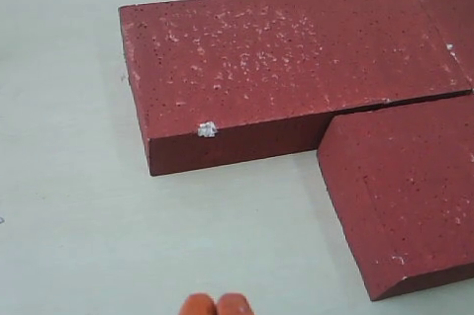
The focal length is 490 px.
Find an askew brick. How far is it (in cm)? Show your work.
Position in the image: (426, 178)
Edges: (420, 104), (448, 282)
Size in pixels = sqrt((448 - 420)^2 + (282 - 104)^2) = 180 px
Real size ≈ 12.4 cm
Depth = focal length * real size / size in pixels = 490 * 12.4 / 180 = 33.8 cm
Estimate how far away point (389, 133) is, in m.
0.332
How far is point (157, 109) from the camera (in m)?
0.322
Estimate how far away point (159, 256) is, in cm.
32.7
